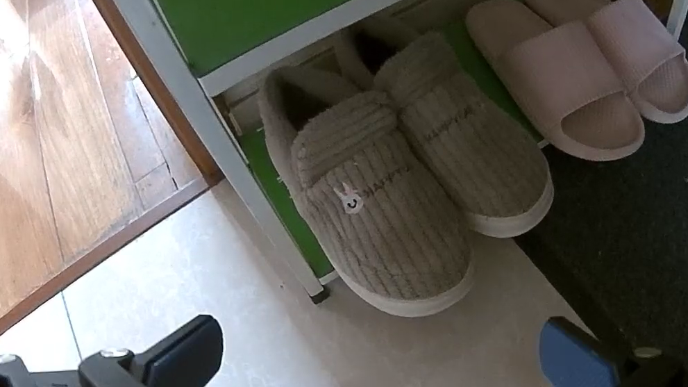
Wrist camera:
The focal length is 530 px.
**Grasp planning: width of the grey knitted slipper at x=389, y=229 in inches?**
4.0in

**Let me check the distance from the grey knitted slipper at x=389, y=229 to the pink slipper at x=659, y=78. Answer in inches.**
13.3in

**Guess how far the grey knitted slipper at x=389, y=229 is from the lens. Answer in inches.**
15.4in

